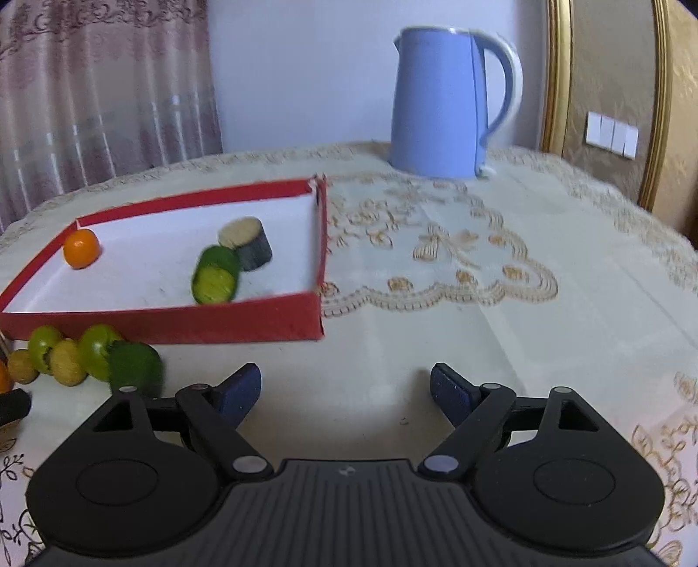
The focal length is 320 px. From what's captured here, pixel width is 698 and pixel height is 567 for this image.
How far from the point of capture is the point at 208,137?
1.186m

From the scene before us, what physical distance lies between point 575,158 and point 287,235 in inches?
33.55

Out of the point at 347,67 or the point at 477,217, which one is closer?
the point at 477,217

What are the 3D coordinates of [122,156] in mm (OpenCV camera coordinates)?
(-746, -446, 826)

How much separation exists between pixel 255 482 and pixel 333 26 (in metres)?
1.189

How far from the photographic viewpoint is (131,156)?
2.823 ft

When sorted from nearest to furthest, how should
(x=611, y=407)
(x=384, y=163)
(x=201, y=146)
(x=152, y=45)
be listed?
(x=611, y=407), (x=384, y=163), (x=152, y=45), (x=201, y=146)

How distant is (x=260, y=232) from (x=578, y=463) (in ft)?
0.749

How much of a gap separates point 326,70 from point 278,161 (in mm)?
674

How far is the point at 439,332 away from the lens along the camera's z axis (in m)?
0.190

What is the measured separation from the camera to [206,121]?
1.149 m

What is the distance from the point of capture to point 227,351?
180 millimetres

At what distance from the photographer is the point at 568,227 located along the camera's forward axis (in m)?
0.312

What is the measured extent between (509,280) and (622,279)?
13.7 centimetres

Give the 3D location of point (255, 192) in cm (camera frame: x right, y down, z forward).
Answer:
(-9.3, -10.0, 31.3)

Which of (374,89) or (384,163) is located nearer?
(384,163)

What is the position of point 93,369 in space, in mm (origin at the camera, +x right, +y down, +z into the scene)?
(-150, 46, 145)

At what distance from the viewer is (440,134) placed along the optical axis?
40.2 centimetres

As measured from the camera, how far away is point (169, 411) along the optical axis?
79 millimetres

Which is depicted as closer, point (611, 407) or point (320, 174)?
point (611, 407)

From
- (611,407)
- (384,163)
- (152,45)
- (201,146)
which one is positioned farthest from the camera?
(201,146)

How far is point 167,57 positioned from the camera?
2.793 ft

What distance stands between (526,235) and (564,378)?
0.183 metres
